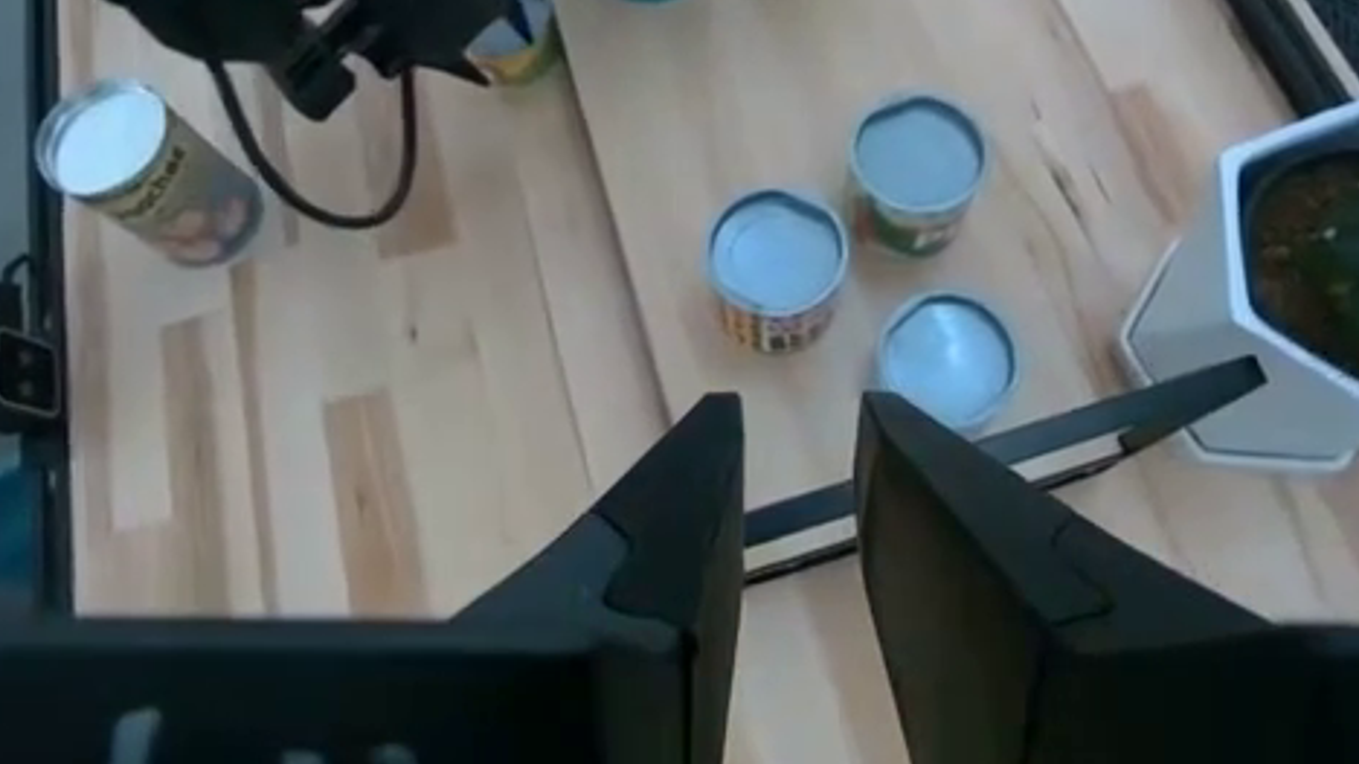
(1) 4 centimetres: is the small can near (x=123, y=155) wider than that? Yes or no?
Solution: Yes
